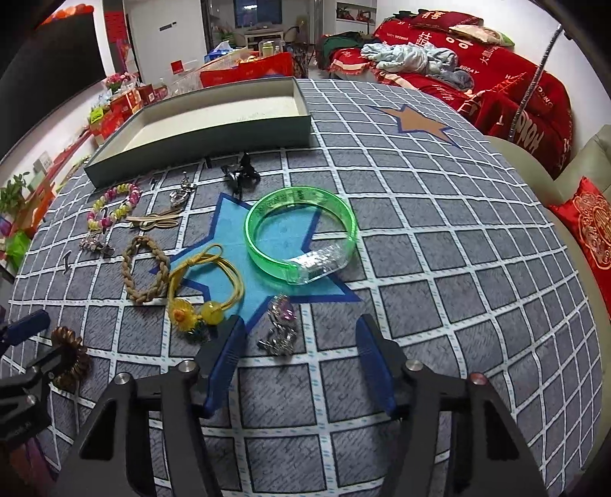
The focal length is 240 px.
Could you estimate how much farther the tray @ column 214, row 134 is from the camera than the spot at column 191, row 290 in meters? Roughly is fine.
0.06m

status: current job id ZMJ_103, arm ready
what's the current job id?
ZMJ_103

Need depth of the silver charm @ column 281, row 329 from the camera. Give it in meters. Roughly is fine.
0.12m

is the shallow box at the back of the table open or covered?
it's open, with no lid on top.

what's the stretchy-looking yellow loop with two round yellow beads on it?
it looks like a yellow hair tie with two yellow beads.

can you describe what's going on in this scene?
a robot gripper is reaching over a table with a grey and white checked cloth, where small accessories like hair ties, a bangle and shiny trinkets are laid out near a shallow box. behind it is a living room with a sofa draped in red fabric and a cluttered cabinet on the left.

